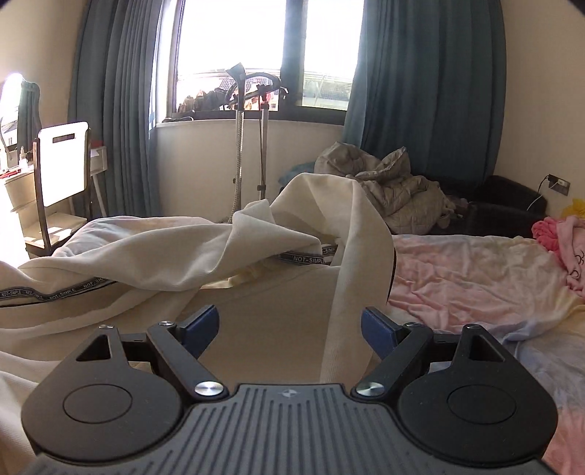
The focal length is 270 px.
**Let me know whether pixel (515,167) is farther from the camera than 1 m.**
Yes.

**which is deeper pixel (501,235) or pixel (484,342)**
pixel (501,235)

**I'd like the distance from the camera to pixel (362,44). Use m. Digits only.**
1.26

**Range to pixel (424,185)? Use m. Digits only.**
1.20

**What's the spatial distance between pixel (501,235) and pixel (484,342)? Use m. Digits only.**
1.36

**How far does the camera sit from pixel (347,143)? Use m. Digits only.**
1.50

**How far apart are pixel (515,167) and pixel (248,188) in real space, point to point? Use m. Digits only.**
1.85

